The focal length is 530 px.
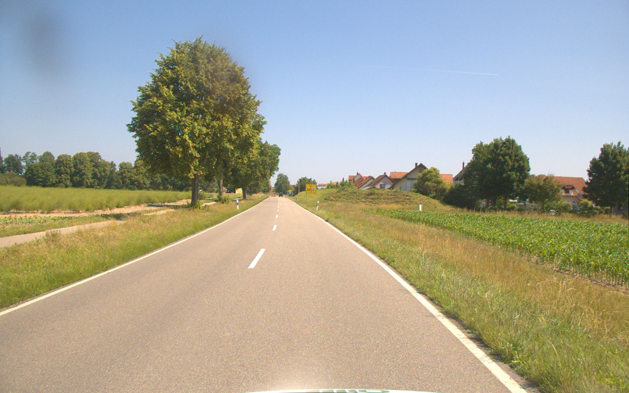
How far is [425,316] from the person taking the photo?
6.70m

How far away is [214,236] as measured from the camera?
19956mm

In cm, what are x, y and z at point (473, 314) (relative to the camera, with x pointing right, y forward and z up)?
(180, 619, -135)

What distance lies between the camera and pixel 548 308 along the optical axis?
7083 millimetres

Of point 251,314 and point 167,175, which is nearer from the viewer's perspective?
point 251,314

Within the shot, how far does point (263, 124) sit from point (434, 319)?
3342cm

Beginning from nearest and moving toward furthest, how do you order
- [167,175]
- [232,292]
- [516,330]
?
[516,330] → [232,292] → [167,175]

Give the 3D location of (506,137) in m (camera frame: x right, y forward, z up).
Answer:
(28.26, 79.98, 8.10)

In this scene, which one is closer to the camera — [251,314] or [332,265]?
[251,314]

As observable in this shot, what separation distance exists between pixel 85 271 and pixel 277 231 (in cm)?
1226

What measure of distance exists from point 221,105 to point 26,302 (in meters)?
30.7

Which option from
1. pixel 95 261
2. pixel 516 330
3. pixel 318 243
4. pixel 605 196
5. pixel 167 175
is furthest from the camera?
pixel 605 196

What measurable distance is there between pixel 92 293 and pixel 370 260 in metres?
6.25

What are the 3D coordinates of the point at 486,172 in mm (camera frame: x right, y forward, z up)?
(24839, 78472, 3008)

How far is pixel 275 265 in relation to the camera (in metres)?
11.6

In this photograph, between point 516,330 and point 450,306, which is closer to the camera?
point 516,330

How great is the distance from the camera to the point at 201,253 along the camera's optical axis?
14108mm

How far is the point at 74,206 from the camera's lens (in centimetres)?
4330

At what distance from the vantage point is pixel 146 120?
36401 millimetres

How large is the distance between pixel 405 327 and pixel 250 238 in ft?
43.5

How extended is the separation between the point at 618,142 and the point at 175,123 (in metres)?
63.5

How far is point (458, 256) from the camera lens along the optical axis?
1250cm

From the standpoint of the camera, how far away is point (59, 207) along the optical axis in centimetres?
4320
